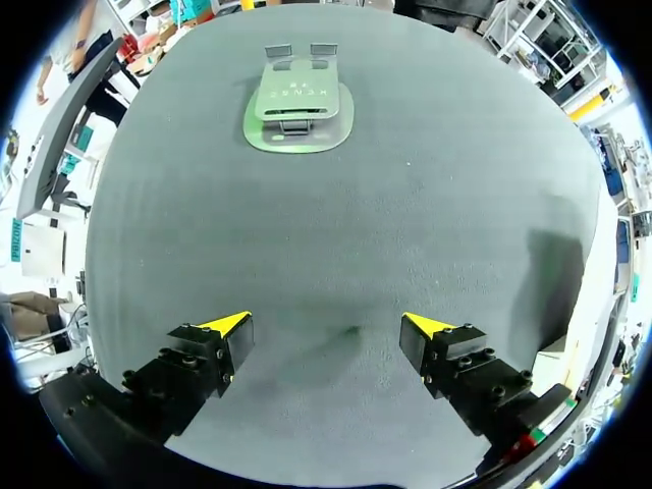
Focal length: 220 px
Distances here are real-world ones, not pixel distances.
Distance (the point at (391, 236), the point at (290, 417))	6 inches
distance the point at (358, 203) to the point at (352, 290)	2 inches
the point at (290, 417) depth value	5 inches
